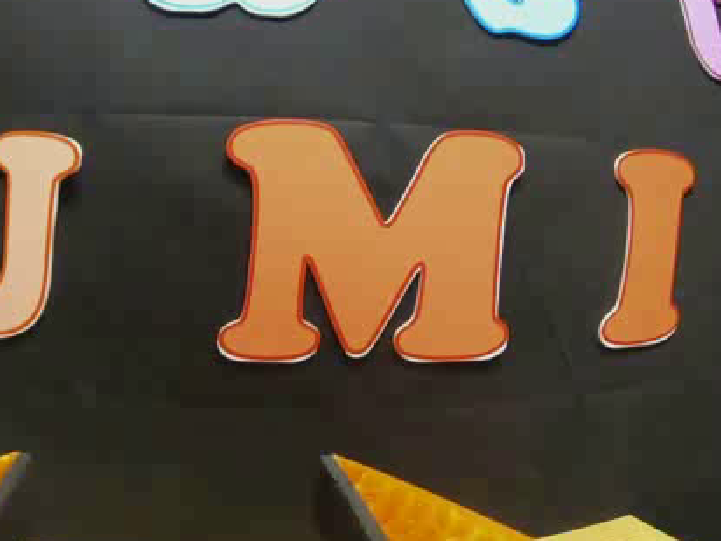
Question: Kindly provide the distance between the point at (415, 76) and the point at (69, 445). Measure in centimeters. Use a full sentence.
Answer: The distance separating the point at (415, 76) and the point at (69, 445) is roughly 80.2 centimeters.

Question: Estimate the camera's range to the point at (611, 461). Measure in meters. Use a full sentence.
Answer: In this image, the depth of the point at (611, 461) is roughly 0.864 meters.

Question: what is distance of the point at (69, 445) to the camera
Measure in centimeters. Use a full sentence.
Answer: The camera is separated from the point at (69, 445) by 72.1 centimeters.

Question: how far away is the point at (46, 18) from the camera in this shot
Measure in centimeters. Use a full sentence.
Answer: In this image, the depth of the point at (46, 18) is roughly 64.3 centimeters.

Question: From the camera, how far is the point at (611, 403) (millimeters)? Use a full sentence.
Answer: The depth of the point at (611, 403) is 844 millimeters.

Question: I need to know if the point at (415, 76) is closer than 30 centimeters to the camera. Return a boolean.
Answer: False

